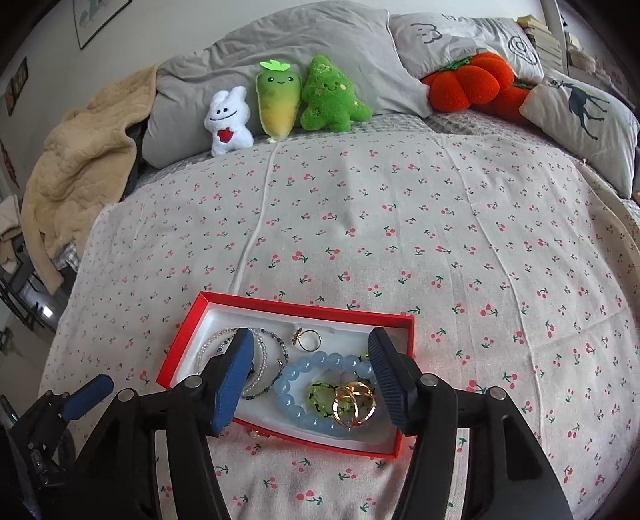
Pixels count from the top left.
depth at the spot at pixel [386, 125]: 50.5 cm.
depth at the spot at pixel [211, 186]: 40.2 cm.
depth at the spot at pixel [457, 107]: 50.1 cm.
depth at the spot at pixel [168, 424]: 5.2 cm.
